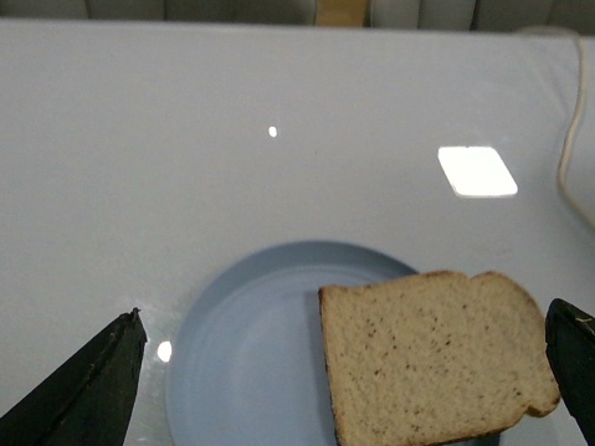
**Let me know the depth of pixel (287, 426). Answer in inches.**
11.5in.

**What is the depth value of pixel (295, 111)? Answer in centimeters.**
52.5cm.

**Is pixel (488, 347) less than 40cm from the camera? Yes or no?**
Yes.

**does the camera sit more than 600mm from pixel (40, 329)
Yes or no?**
No.

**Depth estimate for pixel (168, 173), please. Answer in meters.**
0.439m.

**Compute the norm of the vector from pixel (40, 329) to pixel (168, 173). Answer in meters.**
0.172m.

